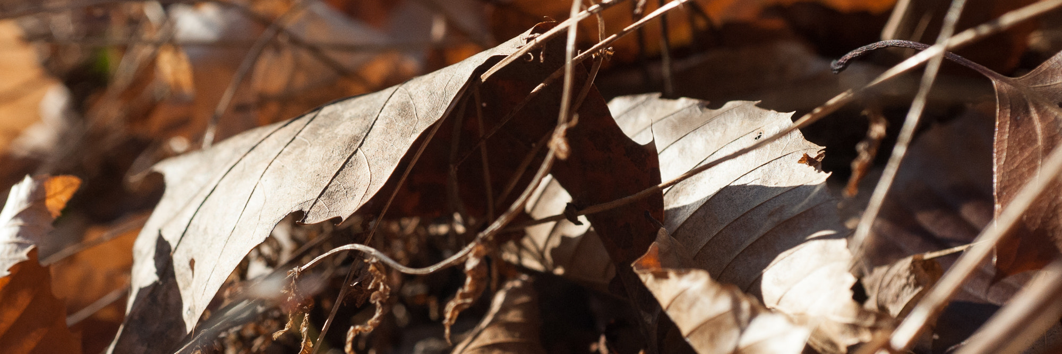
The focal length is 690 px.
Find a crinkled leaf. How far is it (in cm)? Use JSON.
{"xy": [900, 284], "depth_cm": 12.9}
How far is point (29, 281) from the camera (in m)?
0.14
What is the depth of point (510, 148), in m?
0.14
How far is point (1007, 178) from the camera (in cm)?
12.3
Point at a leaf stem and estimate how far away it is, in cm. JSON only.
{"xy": [912, 45], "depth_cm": 12.9}
